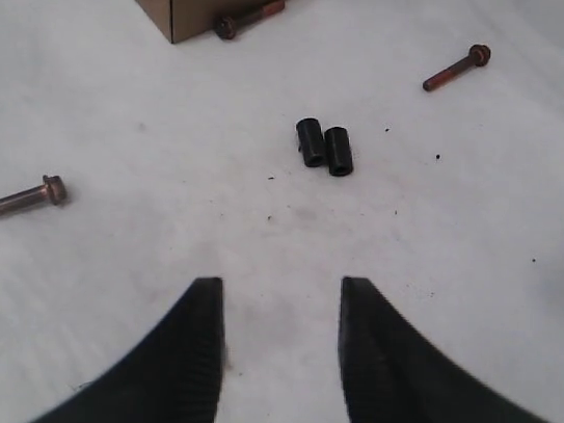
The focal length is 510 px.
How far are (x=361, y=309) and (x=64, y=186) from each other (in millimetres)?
283

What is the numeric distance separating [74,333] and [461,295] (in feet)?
0.793

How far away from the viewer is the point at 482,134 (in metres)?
0.418

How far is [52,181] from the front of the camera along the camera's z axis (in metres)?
0.316

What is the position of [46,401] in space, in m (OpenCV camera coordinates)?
(-0.123, 0.099, 0.277)

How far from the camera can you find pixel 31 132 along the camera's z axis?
1.143 feet

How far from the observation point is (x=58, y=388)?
0.281 meters

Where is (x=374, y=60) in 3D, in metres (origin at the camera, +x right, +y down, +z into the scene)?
(0.080, -0.131, 0.438)

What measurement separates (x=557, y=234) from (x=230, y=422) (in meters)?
0.268

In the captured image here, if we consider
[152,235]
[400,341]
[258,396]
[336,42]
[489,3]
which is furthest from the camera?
[489,3]

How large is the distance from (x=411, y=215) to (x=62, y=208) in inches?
9.30

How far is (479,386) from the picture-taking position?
7.7 centimetres

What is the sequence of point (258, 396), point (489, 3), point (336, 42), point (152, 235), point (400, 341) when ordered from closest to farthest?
point (400, 341) → point (258, 396) → point (152, 235) → point (336, 42) → point (489, 3)

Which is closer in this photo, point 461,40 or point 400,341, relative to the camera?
point 400,341

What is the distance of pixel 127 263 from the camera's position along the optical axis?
1.044 feet

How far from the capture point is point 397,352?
0.085 metres

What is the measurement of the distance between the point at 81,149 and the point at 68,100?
44 millimetres

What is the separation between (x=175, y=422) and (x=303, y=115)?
341 mm

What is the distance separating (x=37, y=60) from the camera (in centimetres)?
37.7

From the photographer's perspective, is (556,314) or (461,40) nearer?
(556,314)

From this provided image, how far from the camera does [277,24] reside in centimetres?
43.9

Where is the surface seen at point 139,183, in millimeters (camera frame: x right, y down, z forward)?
(-96, -19, 345)
